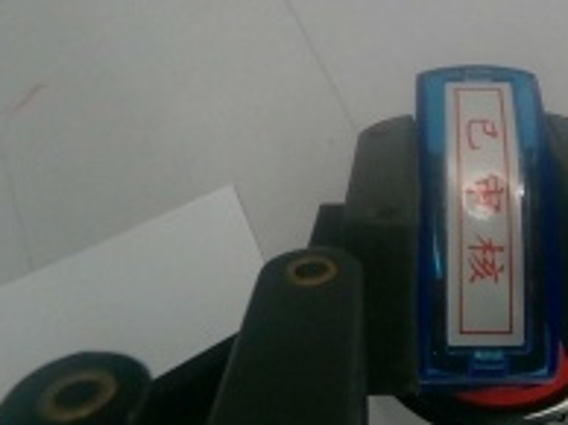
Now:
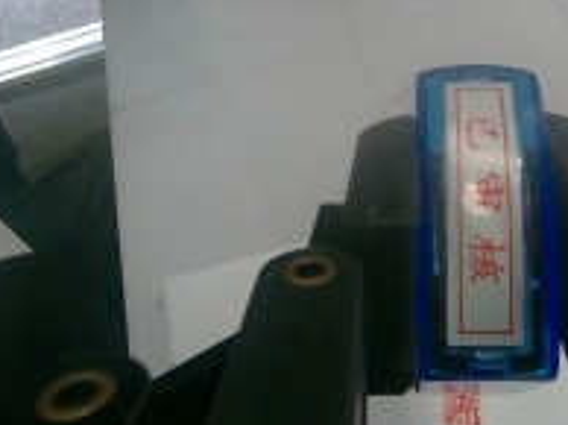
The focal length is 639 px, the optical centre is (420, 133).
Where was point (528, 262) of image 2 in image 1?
moved
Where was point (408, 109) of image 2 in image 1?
[31, 121]
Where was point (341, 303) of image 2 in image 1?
on the gripper
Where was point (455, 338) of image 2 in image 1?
moved
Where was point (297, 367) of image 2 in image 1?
on the gripper
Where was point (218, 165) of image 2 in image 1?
out of view
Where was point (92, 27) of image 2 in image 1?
out of view
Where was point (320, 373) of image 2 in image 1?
on the gripper
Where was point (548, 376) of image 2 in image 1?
on the gripper
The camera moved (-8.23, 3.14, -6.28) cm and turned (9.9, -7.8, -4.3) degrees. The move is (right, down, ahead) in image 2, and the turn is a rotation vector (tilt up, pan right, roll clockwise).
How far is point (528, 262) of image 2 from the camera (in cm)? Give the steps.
Same point in image 1: it moved, so can't triangulate
Estimated depth ≈ 8.8 cm
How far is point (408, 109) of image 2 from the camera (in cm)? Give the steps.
Same point in image 1: (31, 121)
Lens distortion: small
With the camera's turn undone = (31, 121) rotated by (-9.9, 7.8, 4.3) degrees = (137, 205)
Parallax in x = 137 − 408 = -271 px
Pixels from centre = 137 − 420 = -283 px
Depth = (focal length × move right − pixels from centre × move ahead) / parallax = (639 × (-8.23) − (-283) × (-6.28)) / (-271) = (-5258.97 − 1777.24) / (-271) = -7036.21 / (-271) = 26.0 cm
